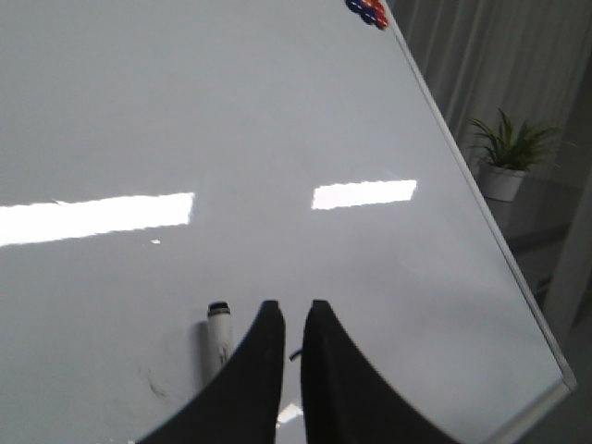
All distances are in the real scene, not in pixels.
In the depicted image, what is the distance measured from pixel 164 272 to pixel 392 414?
26.1cm

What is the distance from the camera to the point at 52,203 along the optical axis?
281mm

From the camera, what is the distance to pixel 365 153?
51.3cm

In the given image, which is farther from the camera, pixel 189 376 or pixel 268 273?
pixel 268 273

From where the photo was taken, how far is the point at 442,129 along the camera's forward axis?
0.66 metres

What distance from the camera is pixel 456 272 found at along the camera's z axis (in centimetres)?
53.4

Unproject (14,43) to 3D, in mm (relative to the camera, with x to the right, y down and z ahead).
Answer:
(-189, -107, 307)

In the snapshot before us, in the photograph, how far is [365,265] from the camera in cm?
43.7

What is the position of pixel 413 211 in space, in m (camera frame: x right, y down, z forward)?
(0.134, 0.009, 0.527)

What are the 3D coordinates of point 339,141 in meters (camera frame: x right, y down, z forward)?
(0.047, -0.066, 0.490)

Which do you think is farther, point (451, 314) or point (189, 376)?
point (451, 314)

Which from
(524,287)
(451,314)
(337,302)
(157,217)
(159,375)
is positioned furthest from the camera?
(524,287)

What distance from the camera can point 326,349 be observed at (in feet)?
0.29

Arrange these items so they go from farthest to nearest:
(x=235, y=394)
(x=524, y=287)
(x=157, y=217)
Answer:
(x=524, y=287) > (x=157, y=217) > (x=235, y=394)

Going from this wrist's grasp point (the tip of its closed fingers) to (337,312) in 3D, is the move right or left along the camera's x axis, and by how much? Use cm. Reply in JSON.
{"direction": "right", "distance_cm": 3.5}

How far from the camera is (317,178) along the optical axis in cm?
44.4

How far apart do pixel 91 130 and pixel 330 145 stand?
9.43 inches

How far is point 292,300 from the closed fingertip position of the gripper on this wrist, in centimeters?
25.2

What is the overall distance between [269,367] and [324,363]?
10 mm

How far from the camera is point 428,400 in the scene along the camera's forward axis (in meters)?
0.42

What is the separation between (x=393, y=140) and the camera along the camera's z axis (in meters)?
0.56

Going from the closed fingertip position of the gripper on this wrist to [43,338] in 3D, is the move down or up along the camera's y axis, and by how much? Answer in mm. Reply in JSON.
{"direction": "down", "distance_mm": 40}

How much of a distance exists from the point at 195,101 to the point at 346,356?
33.4cm

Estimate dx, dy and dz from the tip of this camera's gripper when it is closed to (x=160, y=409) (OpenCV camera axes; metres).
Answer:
(-0.080, 0.089, 0.156)

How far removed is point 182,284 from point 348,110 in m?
0.30

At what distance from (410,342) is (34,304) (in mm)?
317

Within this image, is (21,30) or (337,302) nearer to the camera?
(21,30)
